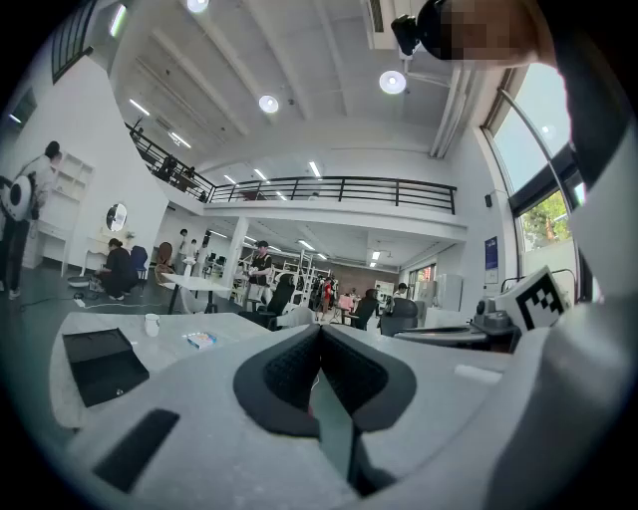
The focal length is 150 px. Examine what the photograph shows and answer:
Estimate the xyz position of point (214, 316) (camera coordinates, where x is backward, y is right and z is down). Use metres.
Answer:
(-0.962, -0.803, 0.503)

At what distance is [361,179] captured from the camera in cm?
342.4

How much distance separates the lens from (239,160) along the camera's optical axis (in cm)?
524.5

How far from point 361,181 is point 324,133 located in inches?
92.43

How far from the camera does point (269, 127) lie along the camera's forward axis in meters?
4.731

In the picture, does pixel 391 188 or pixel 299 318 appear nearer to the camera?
pixel 299 318

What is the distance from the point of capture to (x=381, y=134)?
359.4 centimetres

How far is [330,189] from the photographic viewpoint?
11.729 ft

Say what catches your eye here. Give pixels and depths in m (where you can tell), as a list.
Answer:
- open box (97,364)
- white cup (152,324)
- bandage box (199,341): 0.599 m

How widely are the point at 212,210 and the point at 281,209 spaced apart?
2.952 m

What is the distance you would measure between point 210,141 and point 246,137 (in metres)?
1.891

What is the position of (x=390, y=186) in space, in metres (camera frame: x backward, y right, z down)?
(-3.189, 1.662, -1.514)

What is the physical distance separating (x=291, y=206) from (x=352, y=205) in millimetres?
1419

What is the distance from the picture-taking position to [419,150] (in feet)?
10.818

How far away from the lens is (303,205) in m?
3.357

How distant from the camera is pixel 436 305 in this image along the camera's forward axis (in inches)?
99.13

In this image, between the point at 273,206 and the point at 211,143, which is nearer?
the point at 273,206

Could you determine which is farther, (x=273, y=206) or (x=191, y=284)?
(x=273, y=206)
